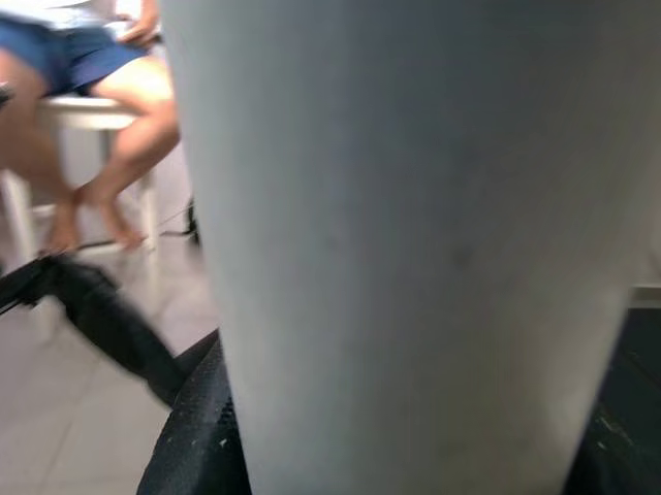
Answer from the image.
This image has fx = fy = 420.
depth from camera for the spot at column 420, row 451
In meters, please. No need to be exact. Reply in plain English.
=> The spot at column 420, row 451 appears at a camera distance of 0.06 m.
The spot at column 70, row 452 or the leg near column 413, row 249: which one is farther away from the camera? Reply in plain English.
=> Of the spot at column 70, row 452 and the leg near column 413, row 249, the one sitting further away is the spot at column 70, row 452.
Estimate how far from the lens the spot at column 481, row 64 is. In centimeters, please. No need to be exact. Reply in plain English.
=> The z-distance from the camera to the spot at column 481, row 64 is 4 cm.
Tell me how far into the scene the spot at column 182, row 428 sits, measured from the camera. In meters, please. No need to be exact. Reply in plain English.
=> The spot at column 182, row 428 appears at a camera distance of 0.06 m.
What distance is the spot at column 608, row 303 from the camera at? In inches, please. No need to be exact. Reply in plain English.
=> The distance from the camera to the spot at column 608, row 303 is 2 in.
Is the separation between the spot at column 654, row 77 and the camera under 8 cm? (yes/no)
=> yes
